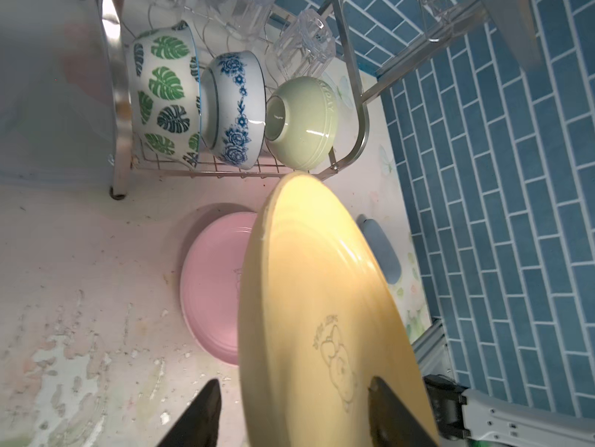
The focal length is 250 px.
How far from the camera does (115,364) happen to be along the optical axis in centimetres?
25.5

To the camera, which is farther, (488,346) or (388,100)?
(388,100)

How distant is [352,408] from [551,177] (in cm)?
71.5

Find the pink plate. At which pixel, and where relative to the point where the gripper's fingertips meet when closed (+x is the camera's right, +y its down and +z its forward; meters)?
(211,286), offset (-0.115, 0.023, 0.247)

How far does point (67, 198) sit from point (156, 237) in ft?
0.300

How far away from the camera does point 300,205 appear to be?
0.518 ft

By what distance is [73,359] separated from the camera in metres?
0.235

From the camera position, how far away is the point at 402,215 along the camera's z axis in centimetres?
74.1

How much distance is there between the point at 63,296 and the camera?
243mm

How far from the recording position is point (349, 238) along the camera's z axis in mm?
203

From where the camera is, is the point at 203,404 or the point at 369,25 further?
the point at 369,25

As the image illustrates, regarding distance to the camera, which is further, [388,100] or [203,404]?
[388,100]

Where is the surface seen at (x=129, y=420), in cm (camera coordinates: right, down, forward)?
(-18.1, 19.8, 25.0)

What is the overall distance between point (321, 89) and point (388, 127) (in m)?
0.602

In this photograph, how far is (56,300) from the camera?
23.9 centimetres

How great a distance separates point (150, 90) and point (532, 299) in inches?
33.35

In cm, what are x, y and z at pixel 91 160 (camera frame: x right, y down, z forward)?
(-23.4, -6.6, 28.5)

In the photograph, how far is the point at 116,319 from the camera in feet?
0.869
